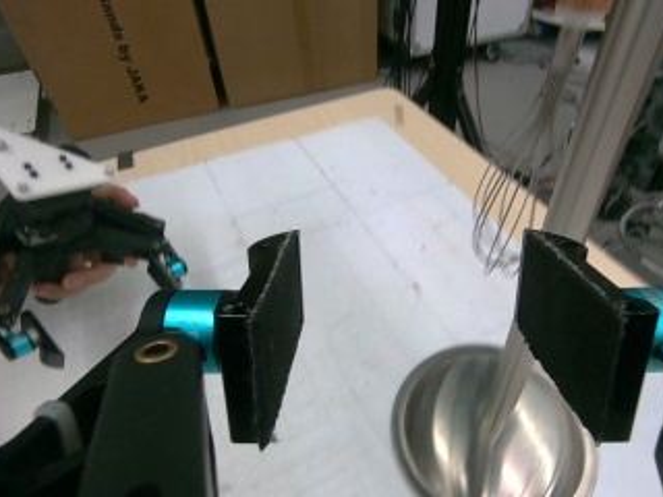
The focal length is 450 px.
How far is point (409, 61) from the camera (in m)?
2.25
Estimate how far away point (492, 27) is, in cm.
232.3
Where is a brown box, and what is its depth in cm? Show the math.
Pixel: (117, 50)
Edge pixels: (34, 71), (202, 35)
Apparent size = √((202 − 34)² + (71 − 35)²) = 172 px
Real size ≈ 62.7 cm
Distance from the camera = focal length × real size ÷ apparent size = 450 × 62.7 ÷ 172 = 164.0 cm
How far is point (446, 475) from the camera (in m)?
0.31
